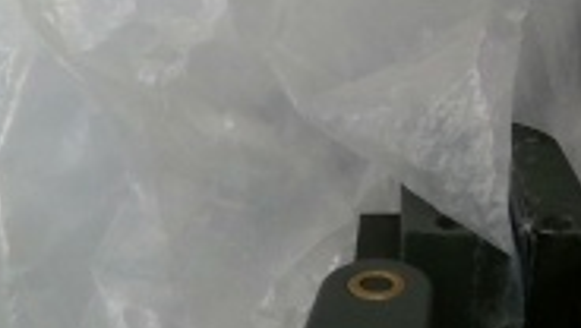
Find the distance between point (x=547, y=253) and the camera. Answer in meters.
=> 0.072
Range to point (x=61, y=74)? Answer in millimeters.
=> 130
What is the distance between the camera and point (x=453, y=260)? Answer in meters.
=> 0.077
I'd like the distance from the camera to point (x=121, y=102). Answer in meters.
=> 0.126
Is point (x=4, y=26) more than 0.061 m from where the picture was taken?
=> yep
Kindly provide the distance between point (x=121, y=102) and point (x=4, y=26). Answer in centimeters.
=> 3.0
